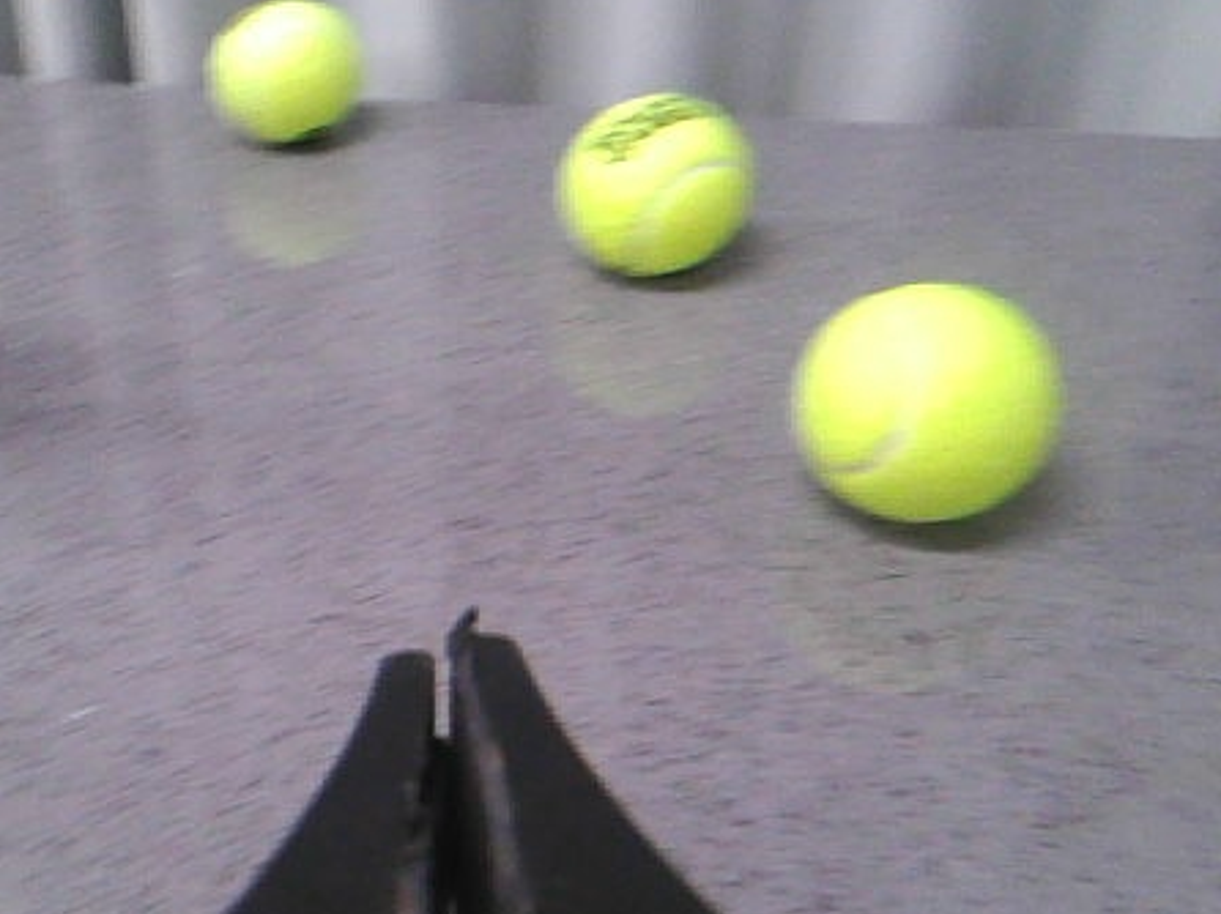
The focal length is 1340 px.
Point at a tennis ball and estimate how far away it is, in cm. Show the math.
Pixel: (932, 381)
Edge pixels: (925, 285), (925, 521)
Span in pixels = 521 − 285 = 236 px
Real span ≈ 6.2 cm
Distance = focal length × real span / span in pixels = 1340 × 6.2 / 236 = 35.2 cm
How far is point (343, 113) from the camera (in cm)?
66.2
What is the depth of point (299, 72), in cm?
59.2
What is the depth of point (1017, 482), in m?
0.350
